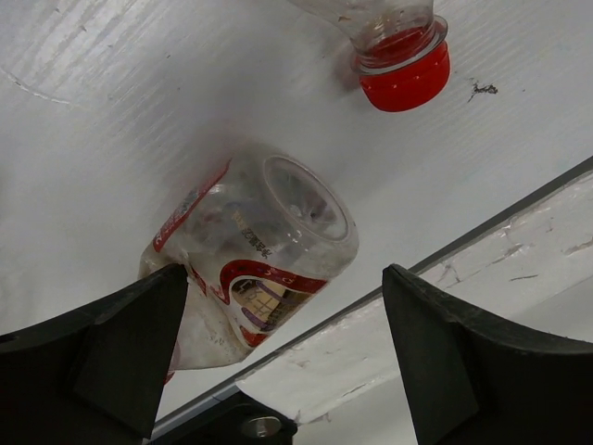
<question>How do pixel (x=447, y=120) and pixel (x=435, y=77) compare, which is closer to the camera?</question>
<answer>pixel (x=435, y=77)</answer>
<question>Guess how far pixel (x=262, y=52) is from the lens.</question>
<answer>13.2 centimetres</answer>
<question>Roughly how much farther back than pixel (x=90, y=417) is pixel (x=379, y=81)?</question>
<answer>4.0 centimetres</answer>
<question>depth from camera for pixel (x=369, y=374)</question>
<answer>27.1 centimetres</answer>
